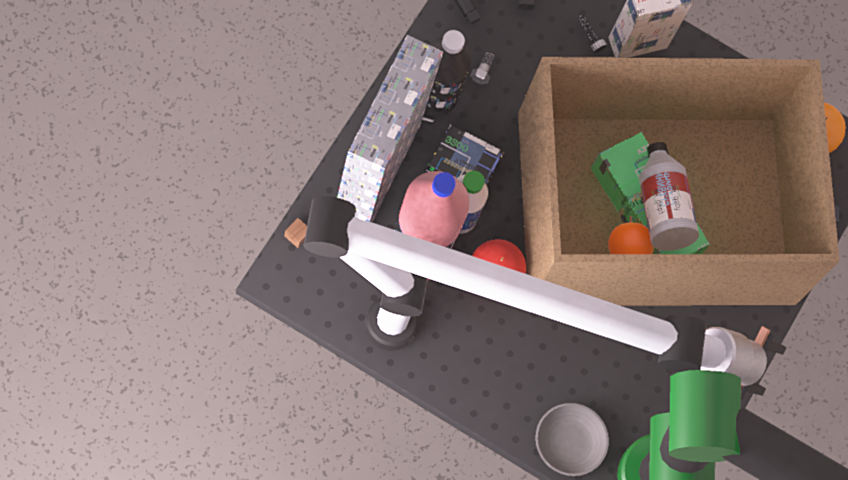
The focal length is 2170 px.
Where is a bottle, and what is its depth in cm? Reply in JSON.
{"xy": [434, 209], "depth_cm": 290.7}
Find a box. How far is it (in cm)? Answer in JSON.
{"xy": [465, 155], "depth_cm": 319.3}
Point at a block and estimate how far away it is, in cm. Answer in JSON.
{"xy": [296, 232], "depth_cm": 312.9}
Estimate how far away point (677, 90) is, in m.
3.160
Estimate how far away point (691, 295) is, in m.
3.142
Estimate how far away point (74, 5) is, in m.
3.992
